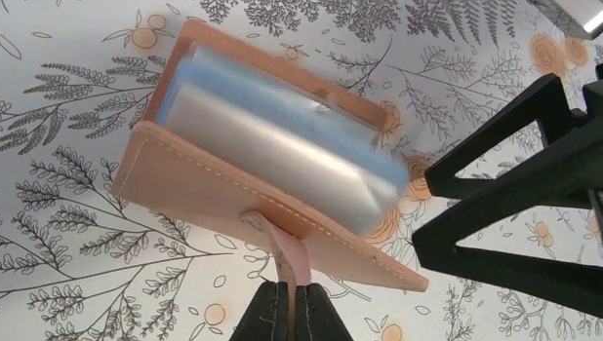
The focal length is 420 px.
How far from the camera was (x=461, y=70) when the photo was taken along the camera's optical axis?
0.284m

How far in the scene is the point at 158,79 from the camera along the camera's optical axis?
0.192 m

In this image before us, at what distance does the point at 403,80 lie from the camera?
25.9 centimetres

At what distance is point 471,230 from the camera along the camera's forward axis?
15.0cm

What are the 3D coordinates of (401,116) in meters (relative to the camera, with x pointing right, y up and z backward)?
(0.059, 0.032, -0.252)

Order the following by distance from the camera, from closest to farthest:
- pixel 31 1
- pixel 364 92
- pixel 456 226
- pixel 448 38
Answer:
pixel 456 226 < pixel 31 1 < pixel 364 92 < pixel 448 38

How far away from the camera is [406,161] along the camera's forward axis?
247 millimetres

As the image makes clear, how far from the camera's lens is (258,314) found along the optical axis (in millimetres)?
77

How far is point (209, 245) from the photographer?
188 mm

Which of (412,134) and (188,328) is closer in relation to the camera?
(188,328)

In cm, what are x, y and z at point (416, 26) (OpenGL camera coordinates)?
(7.5, 9.4, -27.4)

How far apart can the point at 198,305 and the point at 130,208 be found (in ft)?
0.166

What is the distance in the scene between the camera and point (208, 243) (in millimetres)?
188

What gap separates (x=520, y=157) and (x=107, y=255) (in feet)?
0.858

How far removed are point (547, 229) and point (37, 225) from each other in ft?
0.971

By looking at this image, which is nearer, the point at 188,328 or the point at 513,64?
the point at 188,328

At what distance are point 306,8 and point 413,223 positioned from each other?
0.136m

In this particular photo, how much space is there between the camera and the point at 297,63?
0.227 m

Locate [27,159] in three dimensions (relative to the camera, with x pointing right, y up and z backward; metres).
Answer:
(-0.109, 0.004, -0.163)

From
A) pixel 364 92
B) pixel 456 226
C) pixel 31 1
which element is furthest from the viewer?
pixel 364 92

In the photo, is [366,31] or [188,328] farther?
[366,31]

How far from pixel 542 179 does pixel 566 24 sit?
60 millimetres

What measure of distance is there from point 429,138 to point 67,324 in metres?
0.209
